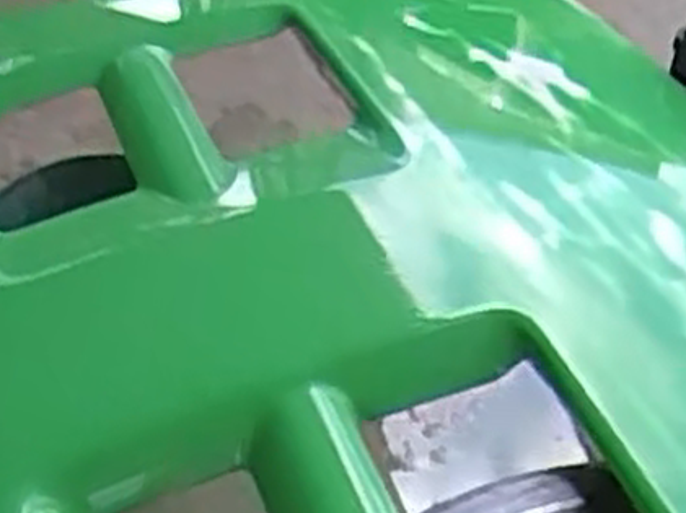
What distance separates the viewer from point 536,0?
135.0 centimetres

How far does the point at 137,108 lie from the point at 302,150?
16.7 centimetres

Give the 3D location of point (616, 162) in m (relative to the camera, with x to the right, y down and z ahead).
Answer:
(0.237, -0.082, 1.087)

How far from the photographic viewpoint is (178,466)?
75.4 cm

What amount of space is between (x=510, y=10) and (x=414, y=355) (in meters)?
0.692

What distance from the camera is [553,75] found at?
1.072 metres

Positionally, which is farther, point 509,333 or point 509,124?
point 509,124

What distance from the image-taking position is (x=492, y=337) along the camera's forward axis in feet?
2.541

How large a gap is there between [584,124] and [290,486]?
0.490m

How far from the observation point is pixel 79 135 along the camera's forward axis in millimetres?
2190

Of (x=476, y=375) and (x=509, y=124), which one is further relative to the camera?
(x=509, y=124)

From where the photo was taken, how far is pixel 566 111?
1064 millimetres

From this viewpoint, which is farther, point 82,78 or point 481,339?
point 82,78

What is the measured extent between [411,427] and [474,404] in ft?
0.330

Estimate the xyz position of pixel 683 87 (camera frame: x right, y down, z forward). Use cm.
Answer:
(29.6, -14.7, 109.2)

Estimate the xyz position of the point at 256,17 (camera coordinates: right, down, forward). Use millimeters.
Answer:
(-80, -222, 1189)

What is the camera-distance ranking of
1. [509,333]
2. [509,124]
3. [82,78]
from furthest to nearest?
1. [509,124]
2. [82,78]
3. [509,333]

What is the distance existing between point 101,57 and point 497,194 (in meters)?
0.431

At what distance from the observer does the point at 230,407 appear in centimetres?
75.6

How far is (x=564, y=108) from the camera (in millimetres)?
1059

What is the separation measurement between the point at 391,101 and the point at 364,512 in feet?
1.392

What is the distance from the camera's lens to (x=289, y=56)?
2.283m

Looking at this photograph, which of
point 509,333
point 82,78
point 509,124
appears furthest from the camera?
point 509,124
